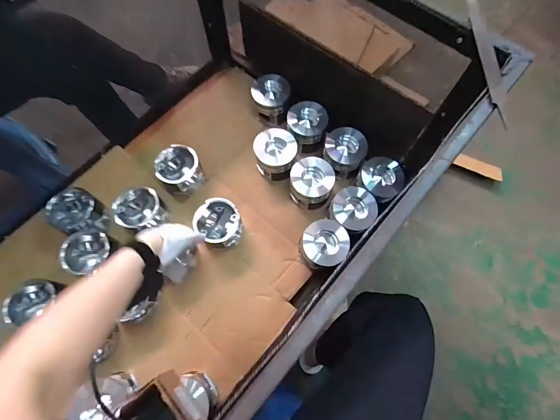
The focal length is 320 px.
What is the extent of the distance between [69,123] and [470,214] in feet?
5.026

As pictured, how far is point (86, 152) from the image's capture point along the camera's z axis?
129.2 cm

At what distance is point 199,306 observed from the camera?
2.689ft

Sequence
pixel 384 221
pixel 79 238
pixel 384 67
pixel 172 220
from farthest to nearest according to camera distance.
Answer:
1. pixel 384 67
2. pixel 172 220
3. pixel 79 238
4. pixel 384 221

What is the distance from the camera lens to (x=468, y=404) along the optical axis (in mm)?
921

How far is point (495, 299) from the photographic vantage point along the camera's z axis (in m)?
1.024

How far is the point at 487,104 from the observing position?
444 millimetres

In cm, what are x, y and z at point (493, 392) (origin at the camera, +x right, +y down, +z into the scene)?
(62.9, 53.7, 93.0)

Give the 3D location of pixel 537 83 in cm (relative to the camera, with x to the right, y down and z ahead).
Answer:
(104.7, -51.4, 128.5)

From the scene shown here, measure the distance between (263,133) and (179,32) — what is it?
89.8cm

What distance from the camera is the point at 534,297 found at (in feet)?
3.408

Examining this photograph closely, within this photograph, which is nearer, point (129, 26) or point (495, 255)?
point (495, 255)

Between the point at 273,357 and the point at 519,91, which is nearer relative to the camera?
the point at 273,357

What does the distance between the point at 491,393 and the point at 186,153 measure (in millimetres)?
1122

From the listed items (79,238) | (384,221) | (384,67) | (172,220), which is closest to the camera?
(384,221)

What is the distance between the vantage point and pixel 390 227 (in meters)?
0.384

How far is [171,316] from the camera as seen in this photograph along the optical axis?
80.9 cm

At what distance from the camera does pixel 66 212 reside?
825 millimetres

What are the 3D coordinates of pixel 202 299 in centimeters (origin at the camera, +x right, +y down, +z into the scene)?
(-20.2, 23.2, 82.5)

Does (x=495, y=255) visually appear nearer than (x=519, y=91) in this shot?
Yes

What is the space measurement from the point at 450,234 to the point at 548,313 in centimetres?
38.1

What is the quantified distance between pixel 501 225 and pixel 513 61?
0.787m

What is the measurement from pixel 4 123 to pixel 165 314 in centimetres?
77.6
